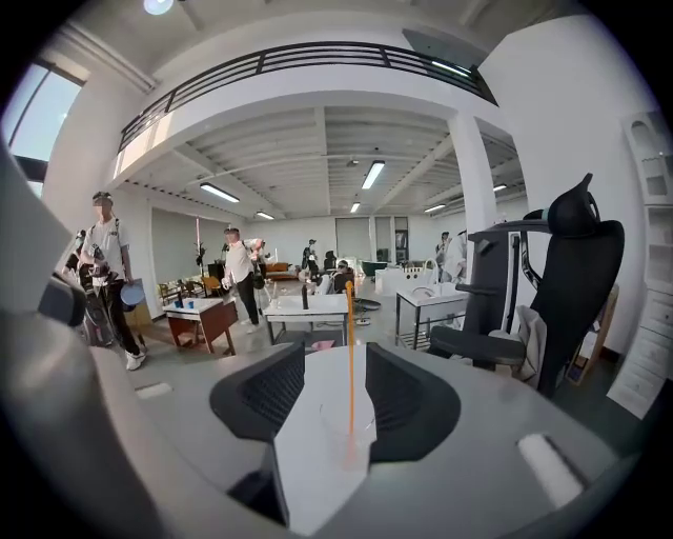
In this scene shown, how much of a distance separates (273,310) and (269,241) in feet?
13.33

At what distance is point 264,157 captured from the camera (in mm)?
2261

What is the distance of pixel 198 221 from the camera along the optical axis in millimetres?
3895

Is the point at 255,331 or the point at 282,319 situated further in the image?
the point at 255,331

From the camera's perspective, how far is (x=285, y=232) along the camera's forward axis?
475.8cm

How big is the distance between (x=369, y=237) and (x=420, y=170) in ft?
7.89

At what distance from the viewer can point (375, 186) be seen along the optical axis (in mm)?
3964

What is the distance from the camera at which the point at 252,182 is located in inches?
122.97

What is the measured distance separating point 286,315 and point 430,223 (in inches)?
201.85

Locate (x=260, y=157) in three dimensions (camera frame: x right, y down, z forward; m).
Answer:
(-1.278, -1.852, 2.230)

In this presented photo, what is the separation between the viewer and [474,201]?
1156mm

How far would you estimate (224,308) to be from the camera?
1.64 meters

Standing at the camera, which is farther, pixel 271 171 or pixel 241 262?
pixel 271 171

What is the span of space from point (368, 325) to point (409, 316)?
0.77m

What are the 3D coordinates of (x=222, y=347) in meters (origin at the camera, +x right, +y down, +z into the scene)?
(-1.546, 1.105, 1.760)

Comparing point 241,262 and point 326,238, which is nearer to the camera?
point 241,262

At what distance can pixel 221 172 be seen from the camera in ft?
7.51
